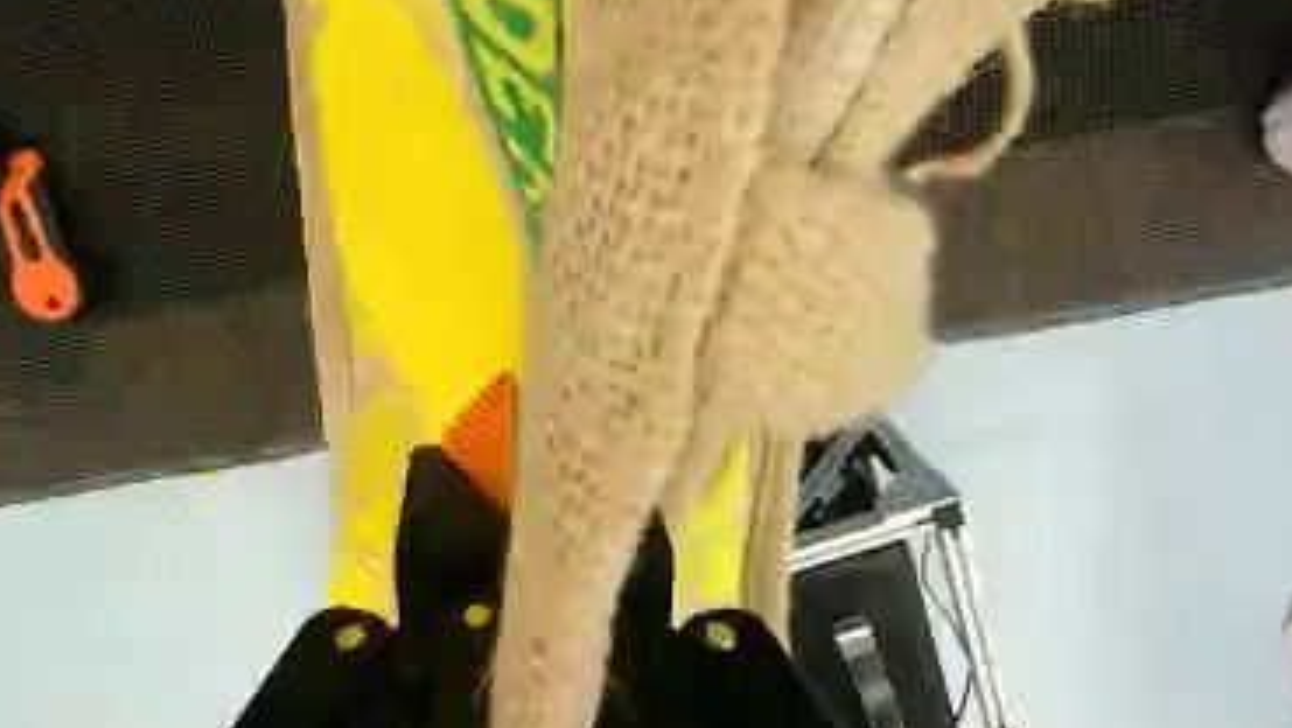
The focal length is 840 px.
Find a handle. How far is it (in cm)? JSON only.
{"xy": [43, 278], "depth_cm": 49.8}
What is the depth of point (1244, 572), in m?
1.323
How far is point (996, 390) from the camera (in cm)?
123.6
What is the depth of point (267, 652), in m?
1.397
